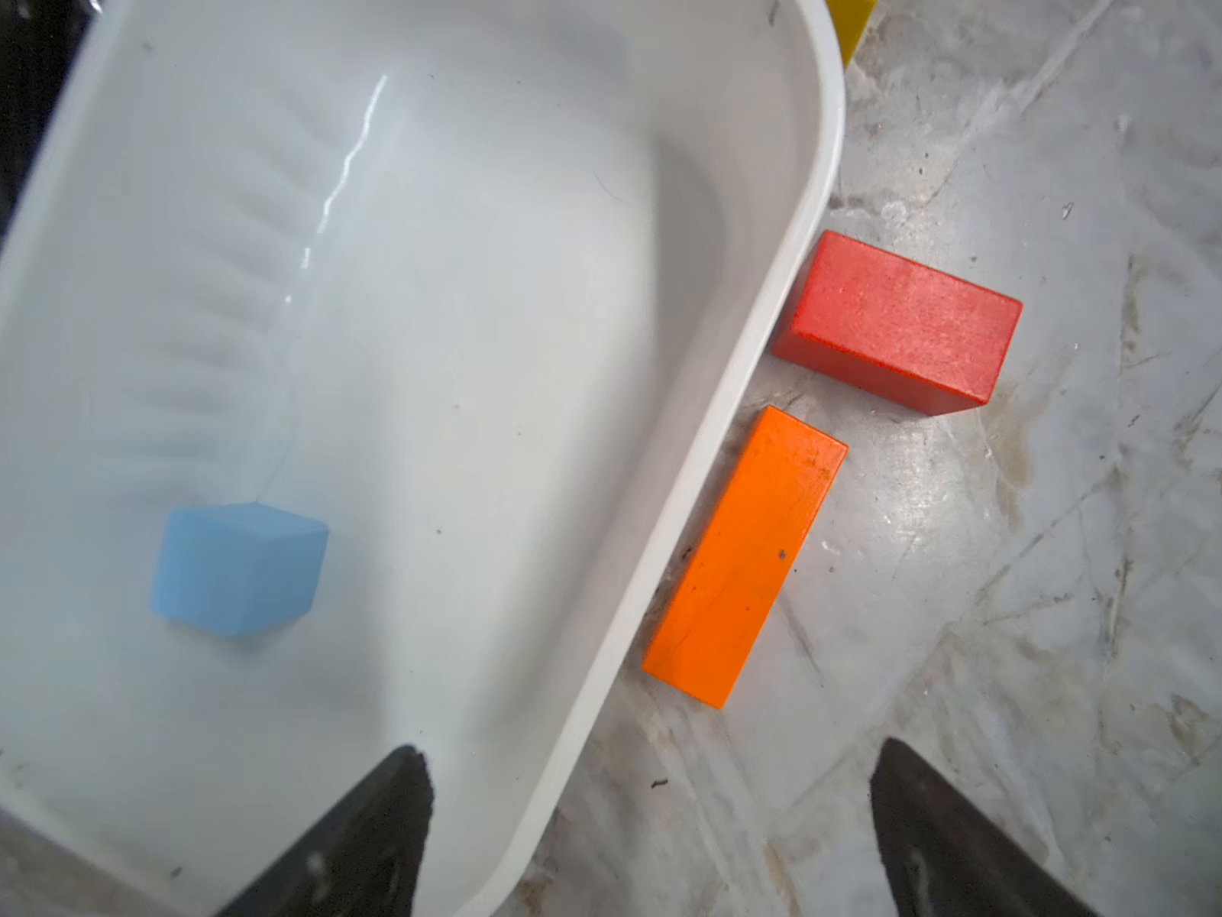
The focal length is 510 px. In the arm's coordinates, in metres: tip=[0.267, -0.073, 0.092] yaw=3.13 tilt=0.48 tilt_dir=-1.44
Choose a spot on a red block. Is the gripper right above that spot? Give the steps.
Red block: at (900, 329)
Where the gripper would land: (667, 646)
Gap right in the image ≈ 0.067 m
Gap up in the image ≈ 0.089 m
Image right, in the arm's axes = (cos(yaw), sin(yaw)) = (cos(3.13), sin(3.13)) = (-1.000, 0.012)
Image up, in the arm's axes = (-sin(yaw), cos(yaw)) = (-0.012, -1.000)
Move = gap right · image right + gap up · image up = 0.067 · (-1.000, 0.012) + 0.089 · (-0.012, -1.000) = (-0.068, -0.088) m
New position = tip + move = (0.267, -0.073) + (-0.068, -0.088) = (0.199, -0.161) m
Length of the move = √((-0.068)² + (-0.088)²) = 0.111 m
Lined up (within 0.02 m)? 0.111 ≥ 0.02, so no
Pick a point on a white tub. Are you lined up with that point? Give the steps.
White tub: at (402, 259)
Where the gripper would land: (667, 646)
Gap right in the image ≈ -0.091 m
Gap up in the image ≈ 0.120 m
Image right, in the arm's axes = (cos(yaw), sin(yaw)) = (cos(3.13), sin(3.13)) = (-1.000, 0.012)
Image up, in the arm's axes = (-sin(yaw), cos(yaw)) = (-0.012, -1.000)
Move = gap right · image right + gap up · image up = -0.091 · (-1.000, 0.012) + 0.120 · (-0.012, -1.000) = (0.090, -0.121) m
New position = tip + move = (0.267, -0.073) + (0.090, -0.121) = (0.357, -0.194) m
Length of the move = √(0.090² + (-0.121)²) = 0.151 m
Lined up (within 0.02 m)? 0.151 ≥ 0.02, so no
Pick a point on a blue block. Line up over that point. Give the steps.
Blue block: at (239, 568)
Where the gripper would land: (667, 646)
Gap right in the image ≈ -0.122 m
Gap up in the image ≈ 0.026 m
Image right, in the arm's axes = (cos(yaw), sin(yaw)) = (cos(3.13), sin(3.13)) = (-1.000, 0.012)
Image up, in the arm's axes = (-sin(yaw), cos(yaw)) = (-0.012, -1.000)
Move = gap right · image right + gap up · image up = -0.122 · (-1.000, 0.012) + 0.026 · (-0.012, -1.000) = (0.122, -0.027) m
New position = tip + move = (0.267, -0.073) + (0.122, -0.027) = (0.389, -0.100) m
Length of the move = √(0.122² + (-0.027)²) = 0.125 m
Lined up to begin with (within 0.02 m)? 0.125 ≥ 0.02, so no
